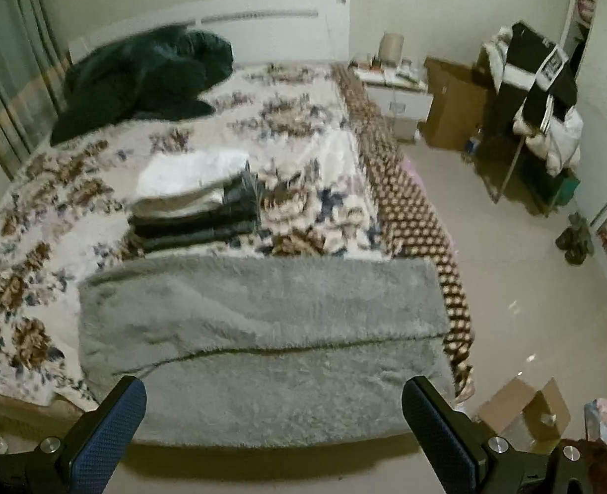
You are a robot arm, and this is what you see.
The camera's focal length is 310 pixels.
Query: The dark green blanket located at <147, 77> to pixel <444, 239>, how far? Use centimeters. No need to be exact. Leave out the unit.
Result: 151
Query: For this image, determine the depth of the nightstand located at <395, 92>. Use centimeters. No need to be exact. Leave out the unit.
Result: 183
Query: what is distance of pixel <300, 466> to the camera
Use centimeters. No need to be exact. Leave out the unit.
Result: 97
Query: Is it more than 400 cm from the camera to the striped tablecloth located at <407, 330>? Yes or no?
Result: Can't see any striped tablecloth.
